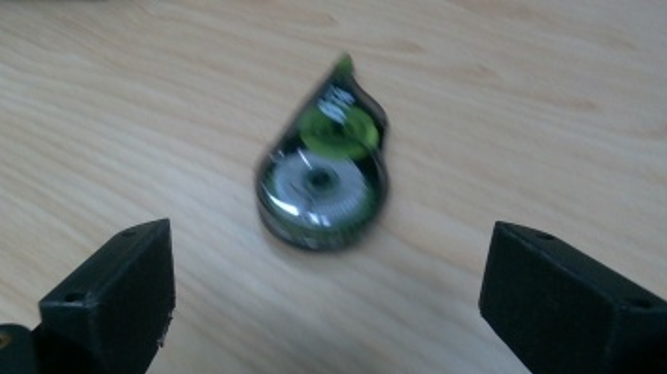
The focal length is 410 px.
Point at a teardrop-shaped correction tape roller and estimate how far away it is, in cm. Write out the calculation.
Position in the image: (322, 174)
Edges: (287, 126), (383, 199)
Size in the image = sqrt((383 - 287)^2 + (199 - 126)^2) = 121 px
Actual size ≈ 4.7 cm
Depth = focal length * actual size / size in the image = 410 * 4.7 / 121 = 15.9 cm
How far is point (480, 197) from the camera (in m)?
0.163
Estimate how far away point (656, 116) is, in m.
0.188
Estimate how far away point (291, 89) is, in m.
0.195
